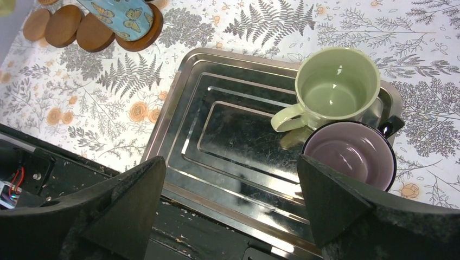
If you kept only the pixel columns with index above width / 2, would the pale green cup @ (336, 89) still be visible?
yes
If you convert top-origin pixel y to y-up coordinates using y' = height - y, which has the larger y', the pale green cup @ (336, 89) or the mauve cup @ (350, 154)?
the pale green cup
